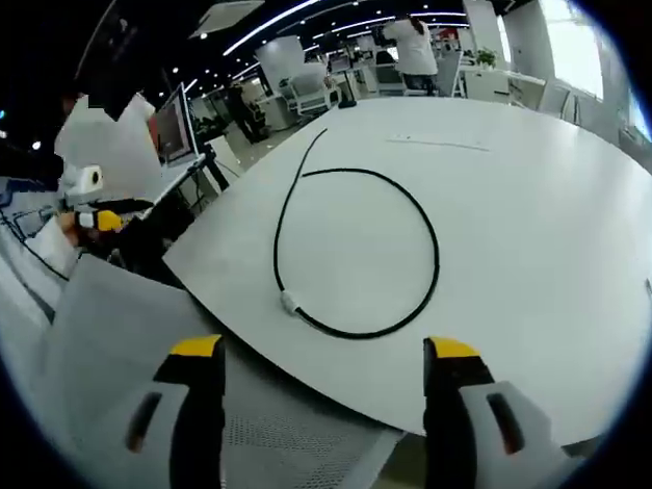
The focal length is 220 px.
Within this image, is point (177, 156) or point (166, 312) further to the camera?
point (177, 156)

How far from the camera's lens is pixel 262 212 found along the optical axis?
472 millimetres

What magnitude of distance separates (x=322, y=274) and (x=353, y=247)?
0.199ft

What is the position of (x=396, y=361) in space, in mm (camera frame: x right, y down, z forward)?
(73, 122, 195)

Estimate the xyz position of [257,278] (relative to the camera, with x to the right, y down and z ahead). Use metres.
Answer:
(-0.112, 0.055, 0.341)

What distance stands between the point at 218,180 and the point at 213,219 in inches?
10.82

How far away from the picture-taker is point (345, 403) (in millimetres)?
179

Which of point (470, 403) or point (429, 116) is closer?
point (470, 403)

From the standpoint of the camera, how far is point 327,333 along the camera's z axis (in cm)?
24.3

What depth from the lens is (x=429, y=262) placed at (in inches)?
10.29

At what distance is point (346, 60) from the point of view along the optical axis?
2456 mm

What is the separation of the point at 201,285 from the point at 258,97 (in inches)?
227.25

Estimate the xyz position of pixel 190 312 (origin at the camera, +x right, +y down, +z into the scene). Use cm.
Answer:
(-24.1, 12.2, 32.2)

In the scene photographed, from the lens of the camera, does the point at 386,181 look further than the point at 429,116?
No

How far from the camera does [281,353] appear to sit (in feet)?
0.79

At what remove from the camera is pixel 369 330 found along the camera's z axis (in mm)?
230

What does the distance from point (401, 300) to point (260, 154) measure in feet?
11.70

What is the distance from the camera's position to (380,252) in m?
0.30

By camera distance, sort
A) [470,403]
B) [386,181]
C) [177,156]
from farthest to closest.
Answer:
[177,156]
[386,181]
[470,403]

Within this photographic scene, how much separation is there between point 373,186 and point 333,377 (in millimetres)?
338

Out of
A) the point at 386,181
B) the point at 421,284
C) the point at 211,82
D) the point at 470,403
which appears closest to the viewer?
the point at 470,403

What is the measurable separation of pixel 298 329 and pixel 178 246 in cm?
48.1

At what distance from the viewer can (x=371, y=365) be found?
0.20 metres
